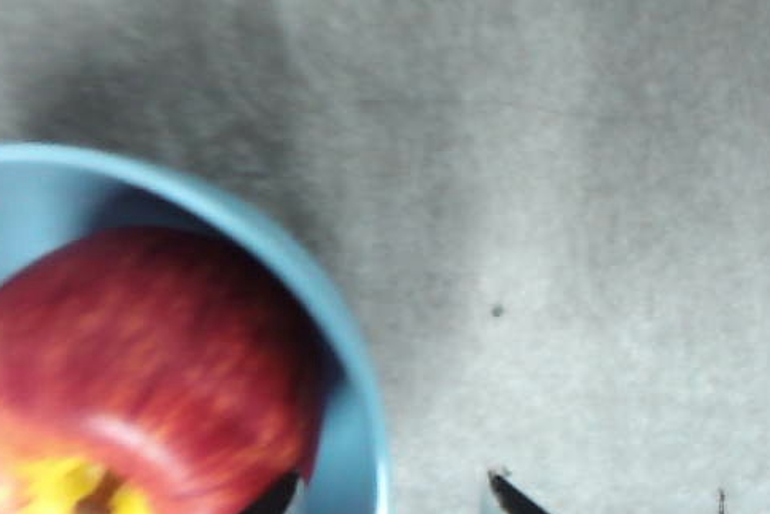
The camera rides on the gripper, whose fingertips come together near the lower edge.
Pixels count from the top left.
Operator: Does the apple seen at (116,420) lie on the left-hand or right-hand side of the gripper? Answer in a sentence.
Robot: To center on the apple seen at (116,420), the arm must translate left.
